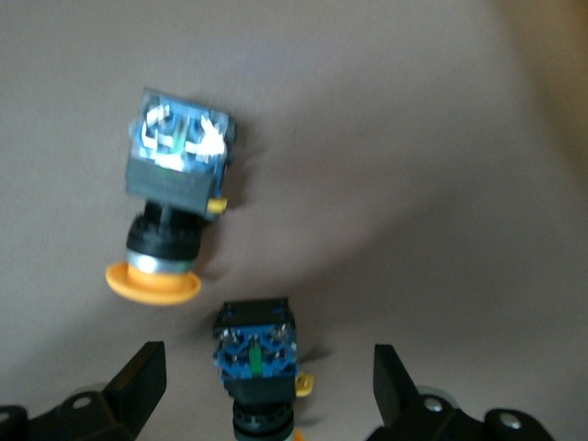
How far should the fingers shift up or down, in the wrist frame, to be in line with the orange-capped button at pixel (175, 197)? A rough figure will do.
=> 7 centimeters up in the tool frame.
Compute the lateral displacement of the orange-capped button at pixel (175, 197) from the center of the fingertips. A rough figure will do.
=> Looks like 4 centimeters to the left.
